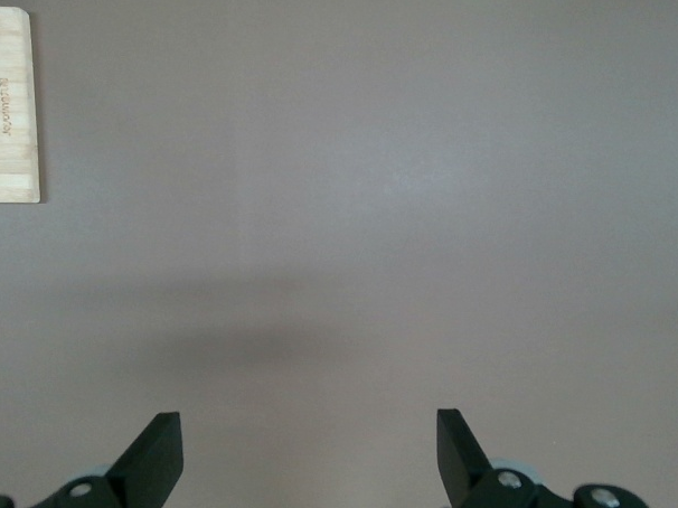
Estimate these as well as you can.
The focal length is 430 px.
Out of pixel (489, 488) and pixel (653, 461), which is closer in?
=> Pixel (489, 488)
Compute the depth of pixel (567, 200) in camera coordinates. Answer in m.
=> About 0.574 metres
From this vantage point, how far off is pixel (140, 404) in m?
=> About 0.584 metres
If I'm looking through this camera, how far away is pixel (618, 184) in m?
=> About 0.573 metres
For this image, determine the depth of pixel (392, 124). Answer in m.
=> About 0.563 metres
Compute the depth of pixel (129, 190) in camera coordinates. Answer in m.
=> About 0.563 metres
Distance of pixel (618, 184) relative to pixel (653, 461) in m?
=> About 0.395 metres
